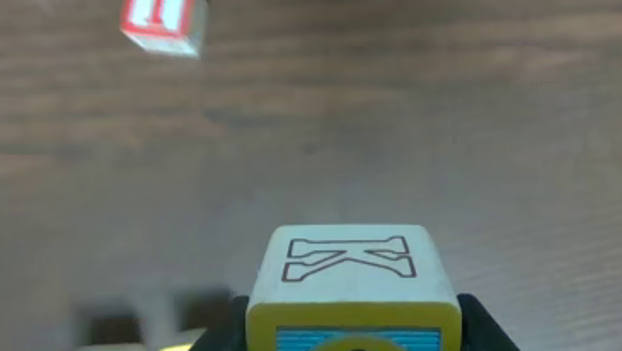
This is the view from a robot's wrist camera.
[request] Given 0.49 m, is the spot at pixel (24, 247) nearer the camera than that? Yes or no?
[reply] yes
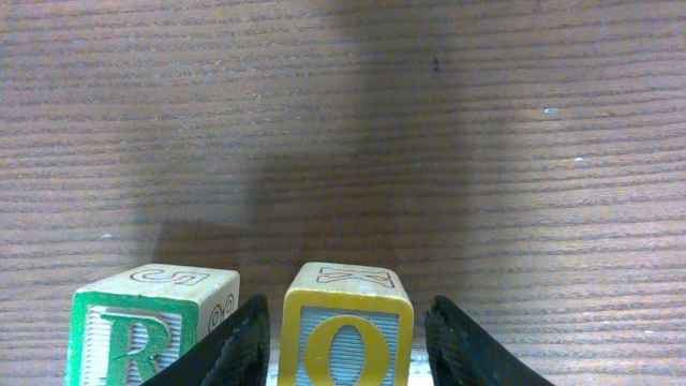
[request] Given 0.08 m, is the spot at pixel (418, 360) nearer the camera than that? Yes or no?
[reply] no
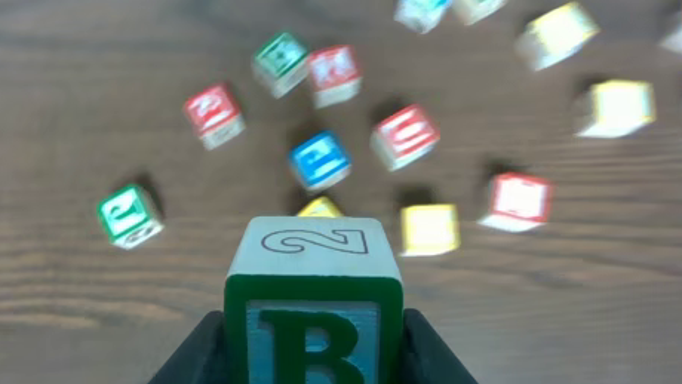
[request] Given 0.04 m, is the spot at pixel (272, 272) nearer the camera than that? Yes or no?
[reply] no
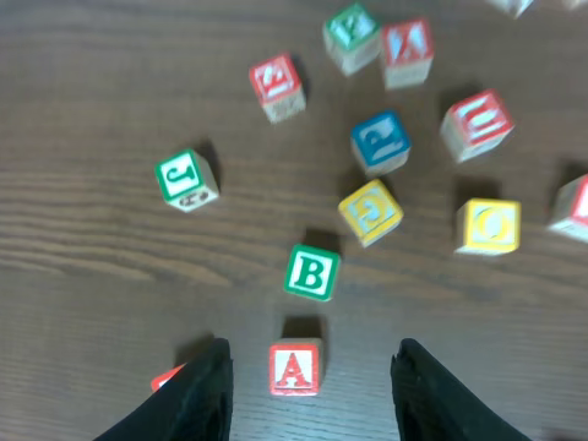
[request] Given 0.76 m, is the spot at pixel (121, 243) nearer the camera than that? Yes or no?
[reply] yes
